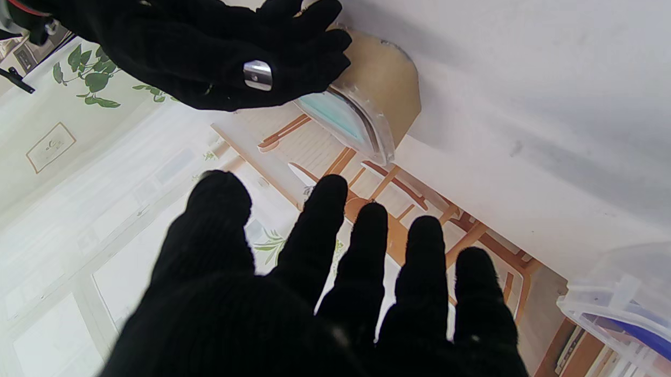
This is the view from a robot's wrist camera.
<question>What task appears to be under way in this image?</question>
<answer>Handling items at a white surface</answer>
<question>How far does the spot at 379,96 sit from the spot at 438,95?</question>
<answer>5.7 centimetres.</answer>
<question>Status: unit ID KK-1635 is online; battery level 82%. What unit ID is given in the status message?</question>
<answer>KK-1635</answer>
<question>Determine whether the spot at 472,40 or the spot at 379,96 is closer to the camera.</question>
<answer>The spot at 472,40.</answer>
<question>Tell me which of the spot at 628,90 and the spot at 467,50 is more distant from the lens.</question>
<answer>The spot at 467,50.</answer>
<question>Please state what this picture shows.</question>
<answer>The picture shows two black-gloved hands near a white surface and a tan and clear object, with wooden chairs and a bright room behind them.</answer>
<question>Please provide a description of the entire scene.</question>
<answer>The view is strongly tilted, with a black-gloved hand spread across the foreground and another black glove, bearing a silver-coloured piece, at the upper left. A tan object with a clear, curved edge is beside a white surface, and a clear container with something blue is at the lower right. Wooden chairs, green plants and a bright, pale room are visible in the background.</answer>
<question>Work out how far the spot at 438,95 is from the camera's viewpoint.</question>
<answer>23.7 centimetres.</answer>
